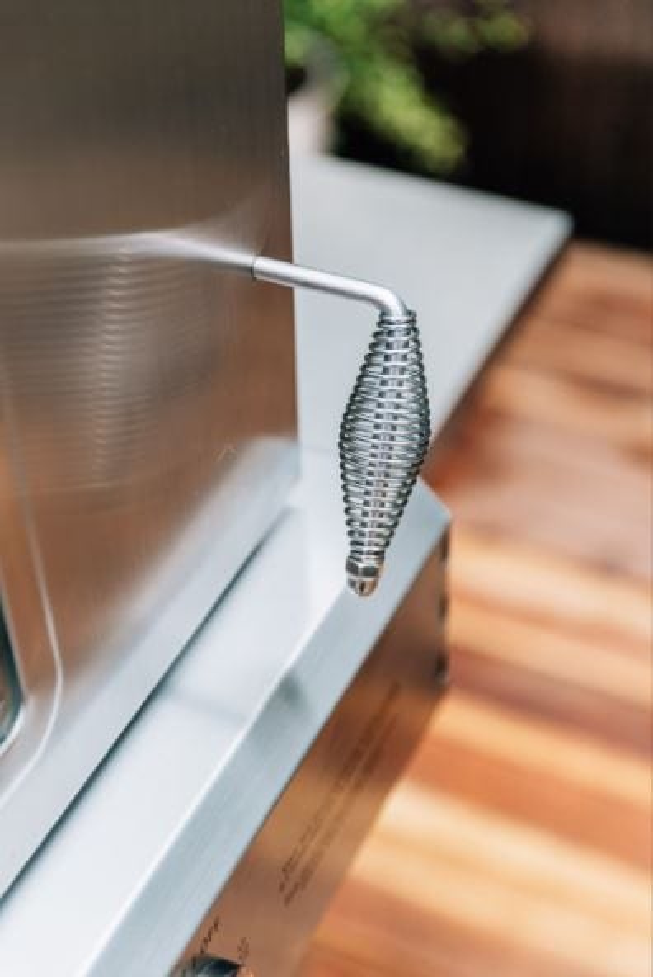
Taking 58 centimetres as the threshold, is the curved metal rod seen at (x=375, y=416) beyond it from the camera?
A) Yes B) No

A

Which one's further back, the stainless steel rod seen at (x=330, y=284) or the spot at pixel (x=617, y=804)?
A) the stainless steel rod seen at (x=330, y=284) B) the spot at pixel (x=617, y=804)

B

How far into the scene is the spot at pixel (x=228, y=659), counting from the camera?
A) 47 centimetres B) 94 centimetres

B

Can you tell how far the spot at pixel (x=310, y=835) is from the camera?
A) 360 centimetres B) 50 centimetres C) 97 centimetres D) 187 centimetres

C

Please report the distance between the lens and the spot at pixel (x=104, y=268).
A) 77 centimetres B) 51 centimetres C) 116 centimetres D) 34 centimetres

A

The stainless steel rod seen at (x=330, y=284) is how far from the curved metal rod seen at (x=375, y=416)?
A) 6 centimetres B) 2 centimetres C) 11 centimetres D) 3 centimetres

A

